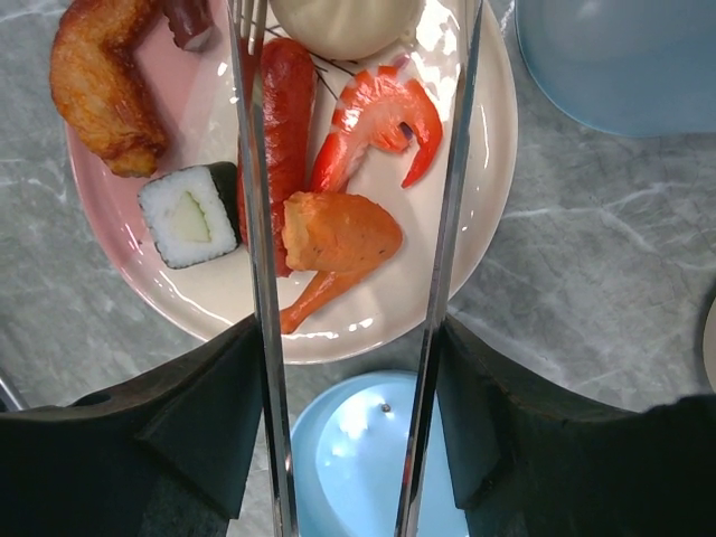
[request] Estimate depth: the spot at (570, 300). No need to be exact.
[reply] Around 20cm.
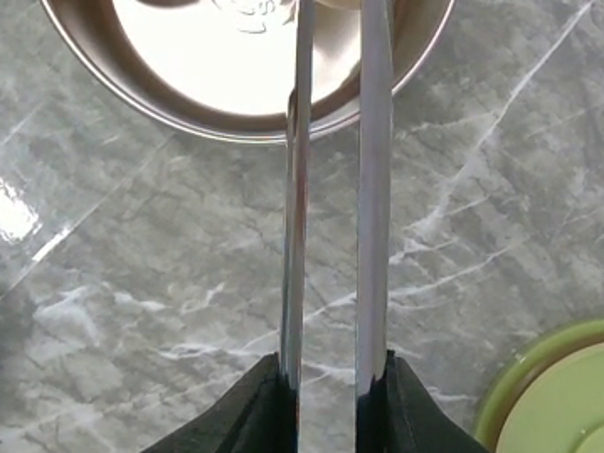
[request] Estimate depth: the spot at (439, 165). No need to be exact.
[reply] Around 26cm.
